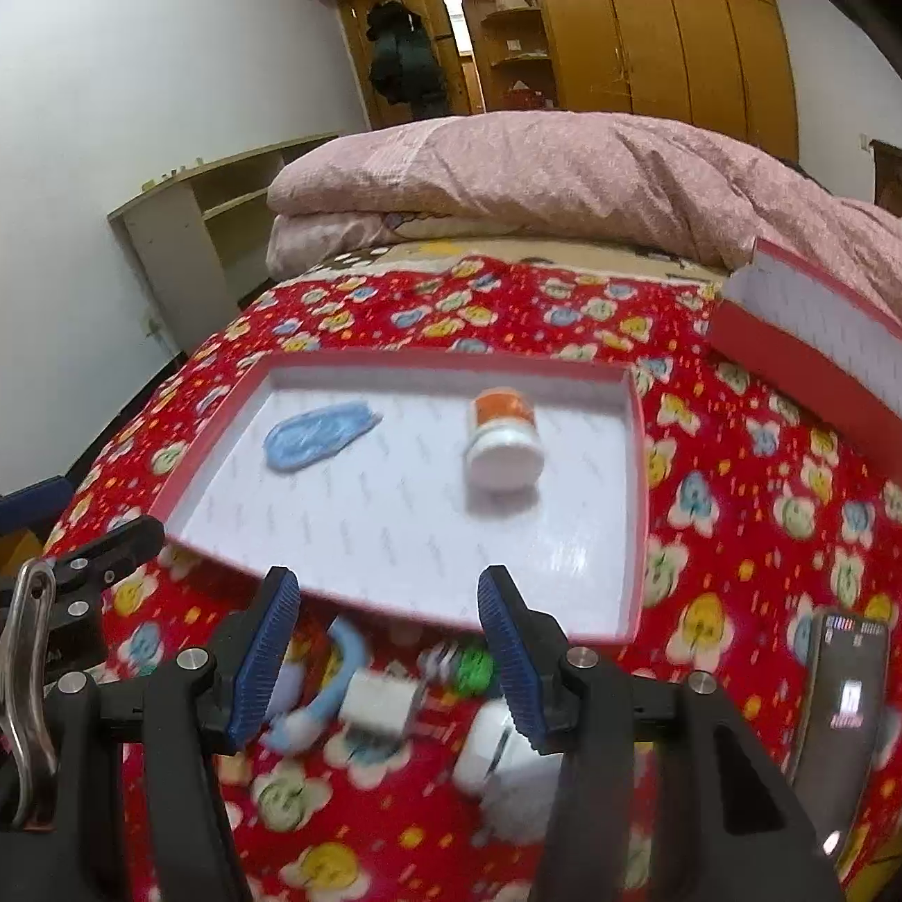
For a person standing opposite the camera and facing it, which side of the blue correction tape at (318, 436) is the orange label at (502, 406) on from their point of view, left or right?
left
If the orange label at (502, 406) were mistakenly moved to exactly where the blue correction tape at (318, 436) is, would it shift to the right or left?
left
